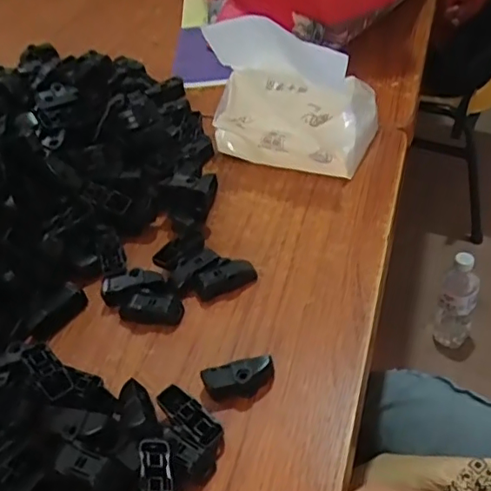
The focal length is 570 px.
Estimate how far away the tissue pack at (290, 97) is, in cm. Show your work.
Edge pixels: (212, 119), (378, 119)
Real size: about 14.8 cm
Size in pixels = 378 - 212 = 166 px
Depth = focal length * real size / size in pixels = 570 * 14.8 / 166 = 50.8 cm
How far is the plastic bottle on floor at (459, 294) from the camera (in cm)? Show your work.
Edge pixels: (469, 252), (446, 349)
Real size: about 18.5 cm
Size in pixels = sqrt((469 - 446)^2 + (349 - 252)^2) = 100 px
Depth = focal length * real size / size in pixels = 570 * 18.5 / 100 = 105.5 cm
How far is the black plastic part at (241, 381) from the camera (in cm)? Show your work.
Edge pixels: (205, 389), (274, 371)
Real size: about 4.6 cm
Size in pixels = sqrt((274 - 205)^2 + (389 - 371)^2) = 71 px
Depth = focal length * real size / size in pixels = 570 * 4.6 / 71 = 36.9 cm
